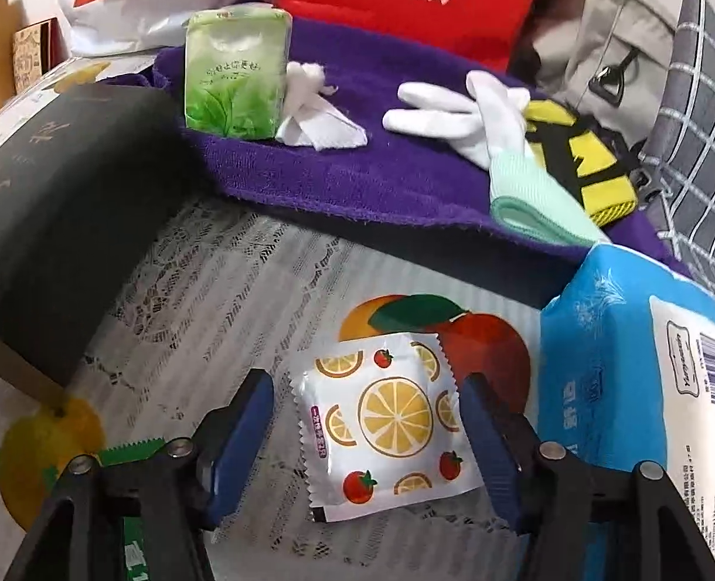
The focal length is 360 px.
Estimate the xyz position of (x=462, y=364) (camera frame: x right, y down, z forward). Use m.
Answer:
(0.042, 0.030, 0.139)

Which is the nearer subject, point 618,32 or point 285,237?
point 285,237

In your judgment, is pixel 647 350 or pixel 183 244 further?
pixel 183 244

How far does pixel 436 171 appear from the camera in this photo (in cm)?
19.6

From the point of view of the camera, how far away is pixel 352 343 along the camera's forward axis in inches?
5.41

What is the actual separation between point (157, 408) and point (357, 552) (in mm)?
85

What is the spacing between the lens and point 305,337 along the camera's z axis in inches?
5.36

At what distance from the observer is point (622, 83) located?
0.689 feet

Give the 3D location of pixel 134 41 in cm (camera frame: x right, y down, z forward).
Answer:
(-22.1, -24.1, 24.0)

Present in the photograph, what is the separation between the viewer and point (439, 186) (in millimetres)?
188

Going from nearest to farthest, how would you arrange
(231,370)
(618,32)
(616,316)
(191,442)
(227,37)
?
(191,442) < (616,316) < (231,370) < (227,37) < (618,32)

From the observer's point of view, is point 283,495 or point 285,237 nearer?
point 283,495

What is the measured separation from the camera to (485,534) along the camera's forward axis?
0.339ft

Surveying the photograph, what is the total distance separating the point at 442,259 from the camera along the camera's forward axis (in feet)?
0.495

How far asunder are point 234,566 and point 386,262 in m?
0.136

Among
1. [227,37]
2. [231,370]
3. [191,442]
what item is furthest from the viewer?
[227,37]

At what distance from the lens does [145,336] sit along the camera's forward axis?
0.409 ft

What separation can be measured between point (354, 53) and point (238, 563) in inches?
13.25

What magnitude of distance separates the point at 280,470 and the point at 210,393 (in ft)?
0.121

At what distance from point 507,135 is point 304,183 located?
110 mm

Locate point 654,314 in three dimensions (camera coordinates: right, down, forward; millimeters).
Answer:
(102, 9, 93)

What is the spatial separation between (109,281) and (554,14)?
0.404m

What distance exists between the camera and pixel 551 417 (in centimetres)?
12.0
